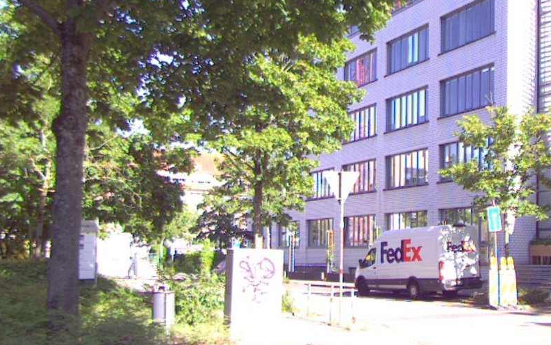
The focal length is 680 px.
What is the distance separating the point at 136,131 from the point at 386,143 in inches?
821

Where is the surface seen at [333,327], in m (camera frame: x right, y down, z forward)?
(1.10, 2.80, 12.67)

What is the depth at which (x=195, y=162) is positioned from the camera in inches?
1074

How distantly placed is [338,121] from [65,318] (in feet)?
44.7

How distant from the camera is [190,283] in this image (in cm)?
1292

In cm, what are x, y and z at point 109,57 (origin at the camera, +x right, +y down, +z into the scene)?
(-260, -174, 1150)

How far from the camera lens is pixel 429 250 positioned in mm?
24875

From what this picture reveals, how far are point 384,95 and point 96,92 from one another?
32953 mm

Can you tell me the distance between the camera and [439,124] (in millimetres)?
38054

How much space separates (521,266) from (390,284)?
6204mm

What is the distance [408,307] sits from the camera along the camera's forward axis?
702 inches

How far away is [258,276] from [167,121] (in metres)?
10.3

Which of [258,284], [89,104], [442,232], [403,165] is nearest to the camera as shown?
[258,284]

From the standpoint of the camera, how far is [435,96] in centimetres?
3855

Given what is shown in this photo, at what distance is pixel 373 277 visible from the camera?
28.1 m

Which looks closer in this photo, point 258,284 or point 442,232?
point 258,284

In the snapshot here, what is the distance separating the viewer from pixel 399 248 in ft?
86.7

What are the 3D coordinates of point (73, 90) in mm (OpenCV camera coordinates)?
(-2282, -878, 8266)

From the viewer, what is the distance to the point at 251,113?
18386mm

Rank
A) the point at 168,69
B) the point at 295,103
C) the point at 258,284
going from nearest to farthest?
the point at 258,284, the point at 168,69, the point at 295,103

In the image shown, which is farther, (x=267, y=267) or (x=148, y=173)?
(x=148, y=173)

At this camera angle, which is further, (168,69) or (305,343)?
(168,69)

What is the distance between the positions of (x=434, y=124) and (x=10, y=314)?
3364 cm
